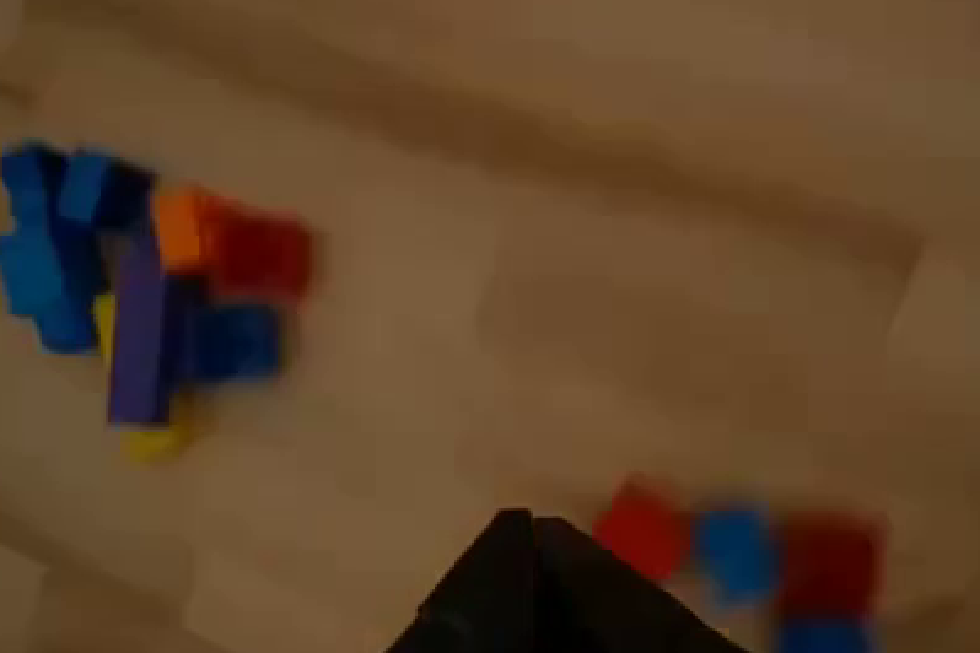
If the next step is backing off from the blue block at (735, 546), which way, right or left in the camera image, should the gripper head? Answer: left
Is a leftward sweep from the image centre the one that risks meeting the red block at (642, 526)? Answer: no
